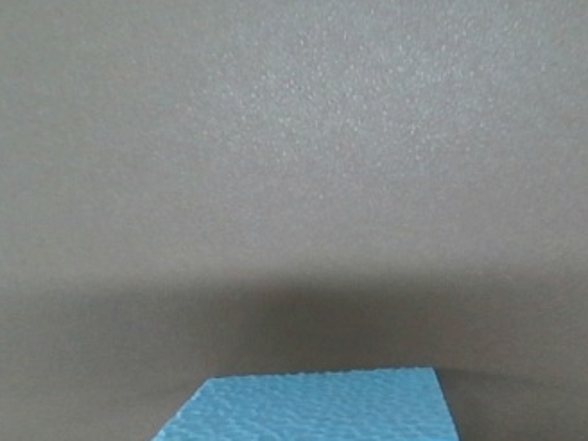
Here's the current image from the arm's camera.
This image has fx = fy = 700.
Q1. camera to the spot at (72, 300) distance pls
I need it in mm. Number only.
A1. 181

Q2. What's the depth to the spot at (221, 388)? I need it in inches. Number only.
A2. 6.6

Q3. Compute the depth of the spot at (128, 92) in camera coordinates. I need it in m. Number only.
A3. 0.176

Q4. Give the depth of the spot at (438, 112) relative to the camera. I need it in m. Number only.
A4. 0.169

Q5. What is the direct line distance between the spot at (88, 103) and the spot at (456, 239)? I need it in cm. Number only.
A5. 9.5

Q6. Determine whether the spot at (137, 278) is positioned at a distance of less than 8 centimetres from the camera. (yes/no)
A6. no

